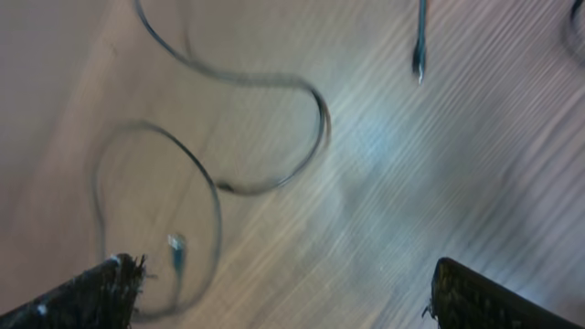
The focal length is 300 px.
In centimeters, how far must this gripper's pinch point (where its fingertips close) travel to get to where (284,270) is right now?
25.2

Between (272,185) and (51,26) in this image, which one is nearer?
(272,185)

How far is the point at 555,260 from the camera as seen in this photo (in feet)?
0.81

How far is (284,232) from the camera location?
33.1 cm

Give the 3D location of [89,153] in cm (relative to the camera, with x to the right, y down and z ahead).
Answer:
(-29.7, -1.4, 43.5)

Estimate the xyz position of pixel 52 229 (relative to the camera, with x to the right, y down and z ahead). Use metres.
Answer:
(-0.378, 0.106, 0.468)

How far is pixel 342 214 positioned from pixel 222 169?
15.1 centimetres

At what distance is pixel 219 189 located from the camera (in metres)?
0.36

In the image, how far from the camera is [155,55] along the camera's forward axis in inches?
15.30

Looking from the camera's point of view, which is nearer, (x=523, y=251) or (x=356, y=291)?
(x=523, y=251)

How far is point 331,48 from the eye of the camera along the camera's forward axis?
30.9 cm

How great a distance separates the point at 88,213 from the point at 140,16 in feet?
0.96

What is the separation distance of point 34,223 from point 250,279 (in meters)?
0.40

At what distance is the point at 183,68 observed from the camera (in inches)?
14.70

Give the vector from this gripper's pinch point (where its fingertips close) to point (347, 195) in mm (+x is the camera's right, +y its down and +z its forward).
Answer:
(60, -2, 211)

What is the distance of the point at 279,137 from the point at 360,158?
92 mm

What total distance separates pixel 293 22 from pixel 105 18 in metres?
0.29

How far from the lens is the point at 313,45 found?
1.035 ft

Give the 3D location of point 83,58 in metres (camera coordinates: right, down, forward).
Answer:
(-0.305, -0.156, 0.435)

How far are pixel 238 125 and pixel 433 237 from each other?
0.779ft

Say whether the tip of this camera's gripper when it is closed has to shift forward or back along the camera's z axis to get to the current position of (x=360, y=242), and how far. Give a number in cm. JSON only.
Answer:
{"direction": "forward", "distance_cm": 20.8}

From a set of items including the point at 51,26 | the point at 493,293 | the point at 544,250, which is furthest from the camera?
the point at 51,26

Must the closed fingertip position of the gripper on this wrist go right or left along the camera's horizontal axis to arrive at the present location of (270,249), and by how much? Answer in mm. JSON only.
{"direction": "left", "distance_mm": 22}

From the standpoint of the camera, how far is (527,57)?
0.25 metres

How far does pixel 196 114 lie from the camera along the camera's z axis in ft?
1.21

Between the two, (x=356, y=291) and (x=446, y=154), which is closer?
(x=446, y=154)

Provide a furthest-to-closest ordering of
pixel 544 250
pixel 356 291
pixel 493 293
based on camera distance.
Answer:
pixel 356 291 > pixel 544 250 > pixel 493 293
